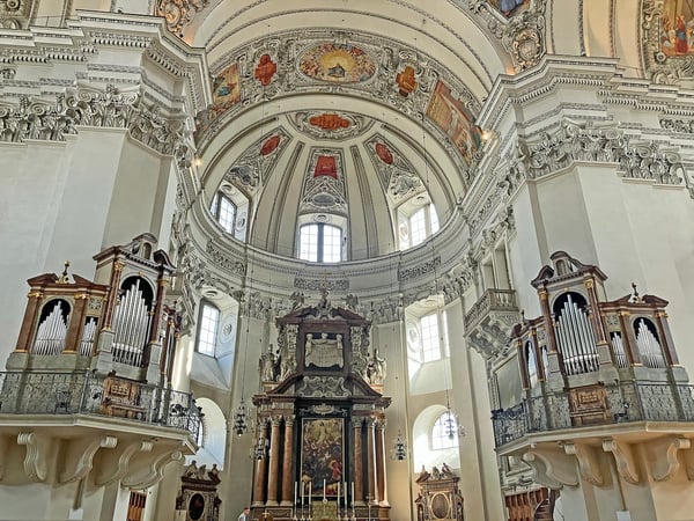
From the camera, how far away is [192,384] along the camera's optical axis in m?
15.1

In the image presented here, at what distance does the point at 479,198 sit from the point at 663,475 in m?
8.34

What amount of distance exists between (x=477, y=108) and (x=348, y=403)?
8906 millimetres

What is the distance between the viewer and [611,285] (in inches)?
368

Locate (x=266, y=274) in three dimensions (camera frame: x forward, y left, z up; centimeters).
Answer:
(1870, 280, -50)

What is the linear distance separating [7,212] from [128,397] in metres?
4.48

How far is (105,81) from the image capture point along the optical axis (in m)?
10.2

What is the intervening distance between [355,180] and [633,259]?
39.6ft

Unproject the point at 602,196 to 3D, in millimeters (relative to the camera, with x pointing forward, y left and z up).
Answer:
(10117, -4799, 1208)

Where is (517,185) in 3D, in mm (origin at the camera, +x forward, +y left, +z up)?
(11148, -3537, 1547)

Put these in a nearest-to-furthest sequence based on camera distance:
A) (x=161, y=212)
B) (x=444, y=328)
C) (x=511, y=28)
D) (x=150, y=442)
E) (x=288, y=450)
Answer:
(x=150, y=442)
(x=161, y=212)
(x=511, y=28)
(x=288, y=450)
(x=444, y=328)

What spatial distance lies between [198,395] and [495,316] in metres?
8.56

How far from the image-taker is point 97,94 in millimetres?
10039

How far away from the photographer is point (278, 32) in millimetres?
15172

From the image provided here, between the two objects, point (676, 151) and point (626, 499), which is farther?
point (676, 151)

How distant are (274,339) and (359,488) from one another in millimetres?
5501

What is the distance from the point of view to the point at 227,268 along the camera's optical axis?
1758cm

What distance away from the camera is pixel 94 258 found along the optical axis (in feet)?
28.1

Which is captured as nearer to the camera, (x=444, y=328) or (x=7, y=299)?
(x=7, y=299)

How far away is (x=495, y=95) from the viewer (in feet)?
38.5

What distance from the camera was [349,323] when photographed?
1684 cm

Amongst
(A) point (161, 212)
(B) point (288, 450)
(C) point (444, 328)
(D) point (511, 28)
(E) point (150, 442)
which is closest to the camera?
(E) point (150, 442)
